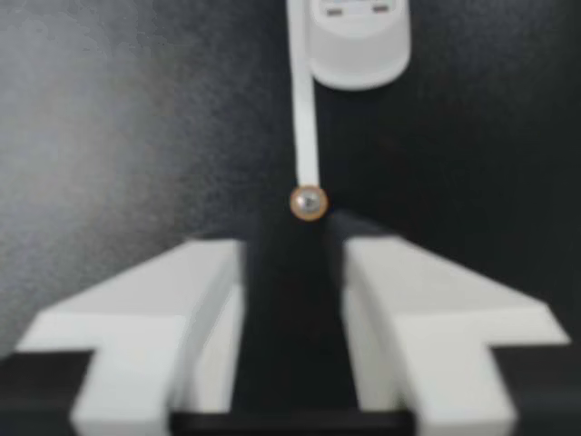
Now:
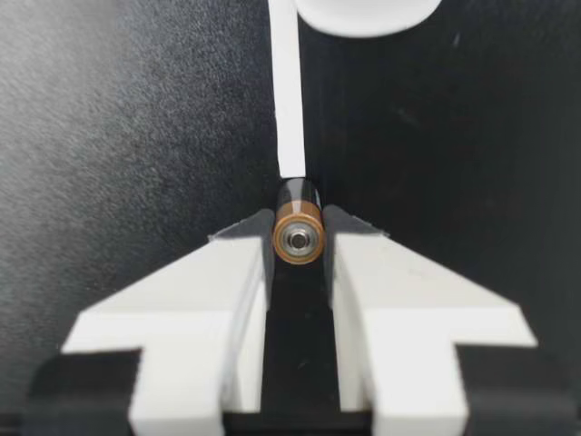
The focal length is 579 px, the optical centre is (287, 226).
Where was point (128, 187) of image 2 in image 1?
[190, 196]
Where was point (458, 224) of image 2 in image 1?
[430, 224]
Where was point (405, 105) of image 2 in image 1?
[387, 137]
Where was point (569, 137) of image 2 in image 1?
[505, 159]
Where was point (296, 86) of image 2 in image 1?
[311, 125]
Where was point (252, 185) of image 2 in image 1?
[279, 195]
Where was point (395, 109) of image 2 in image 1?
[380, 140]
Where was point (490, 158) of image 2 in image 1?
[450, 174]
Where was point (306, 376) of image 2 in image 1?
[318, 347]
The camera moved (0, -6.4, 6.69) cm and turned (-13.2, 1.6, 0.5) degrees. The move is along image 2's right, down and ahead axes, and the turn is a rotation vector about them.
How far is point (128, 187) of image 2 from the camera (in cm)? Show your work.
Match in image 1: (190, 196)
Lens distortion: small
Without the rotation = (190, 196) rotated by (13.2, -1.6, -0.5) degrees = (168, 59)
Parallax in y = 59 − 187 = -128 px
Pixels from centre = 59 − 226 = -167 px
Depth = (focal length × move down − pixels from centre × move ahead) ÷ parallax = (579 × (-6.4) − (-167) × 6.69) ÷ (-128) = (-3705.6 − (-1117.23)) ÷ (-128) = -2588.37 ÷ (-128) = 20.2 cm
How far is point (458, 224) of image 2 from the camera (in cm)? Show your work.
Match in image 1: (430, 224)
Lens distortion: small
Without the rotation = (430, 224) rotated by (13.2, -1.6, -0.5) degrees = (416, 87)
Parallax in y = 87 − 224 = -137 px
Pixels from centre = 87 − 226 = -139 px
Depth = (focal length × move down − pixels from centre × move ahead) ÷ parallax = (579 × (-6.4) − (-139) × 6.69) ÷ (-137) = (-3705.6 − (-929.91)) ÷ (-137) = -2775.69 ÷ (-137) = 20.3 cm
